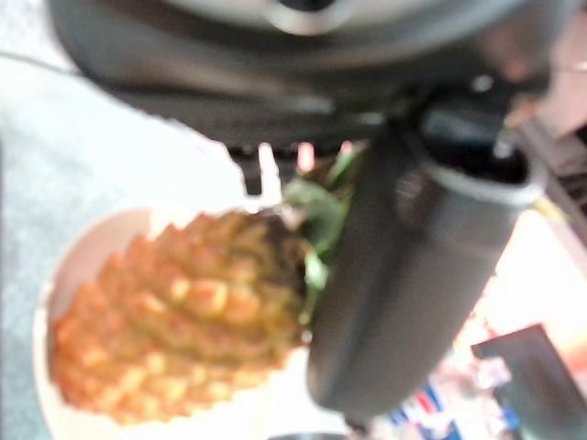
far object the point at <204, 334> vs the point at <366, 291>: the point at <204, 334>
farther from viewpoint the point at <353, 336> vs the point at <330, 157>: the point at <330, 157>
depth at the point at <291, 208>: 127 mm
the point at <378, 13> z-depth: 39 mm
